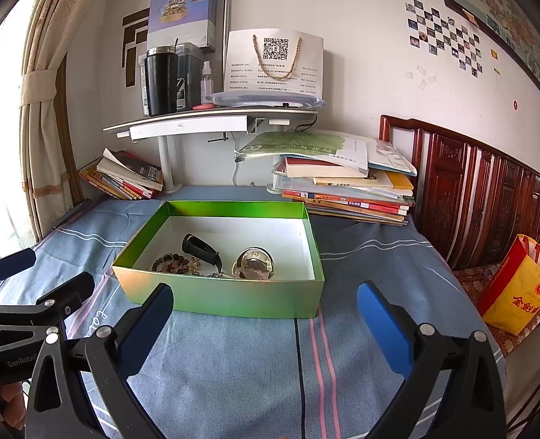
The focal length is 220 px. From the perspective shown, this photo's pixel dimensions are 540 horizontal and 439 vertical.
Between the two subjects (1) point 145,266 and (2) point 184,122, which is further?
(2) point 184,122

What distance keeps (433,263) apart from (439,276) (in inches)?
1.72

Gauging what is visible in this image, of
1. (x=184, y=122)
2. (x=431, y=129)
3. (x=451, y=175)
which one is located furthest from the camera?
(x=451, y=175)

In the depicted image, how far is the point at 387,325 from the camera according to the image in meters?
0.071

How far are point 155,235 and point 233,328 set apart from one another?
22.7 centimetres

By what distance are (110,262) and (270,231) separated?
0.333 m

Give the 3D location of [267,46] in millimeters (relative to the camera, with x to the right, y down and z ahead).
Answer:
(-4, -411, 408)

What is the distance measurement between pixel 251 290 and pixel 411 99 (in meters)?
0.756

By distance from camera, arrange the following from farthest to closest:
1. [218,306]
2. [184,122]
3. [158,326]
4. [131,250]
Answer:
[184,122], [131,250], [218,306], [158,326]

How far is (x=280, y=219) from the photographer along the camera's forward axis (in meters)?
0.432

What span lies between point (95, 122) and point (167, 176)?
0.391 meters

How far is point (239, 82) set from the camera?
0.467 m

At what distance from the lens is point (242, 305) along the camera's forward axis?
0.855 ft

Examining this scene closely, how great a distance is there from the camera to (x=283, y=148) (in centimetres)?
42.1

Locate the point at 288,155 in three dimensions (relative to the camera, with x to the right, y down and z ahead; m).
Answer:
(0.037, -0.130, 0.438)

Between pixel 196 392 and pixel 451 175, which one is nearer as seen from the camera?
pixel 196 392

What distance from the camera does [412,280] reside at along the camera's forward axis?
322 mm

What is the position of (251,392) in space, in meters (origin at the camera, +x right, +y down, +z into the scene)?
(-0.019, 0.184, 0.184)

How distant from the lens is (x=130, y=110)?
58.9cm

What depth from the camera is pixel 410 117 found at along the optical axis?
0.580 m

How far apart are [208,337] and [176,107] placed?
1.465ft

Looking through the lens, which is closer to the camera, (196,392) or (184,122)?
(196,392)

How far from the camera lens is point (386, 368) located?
195mm
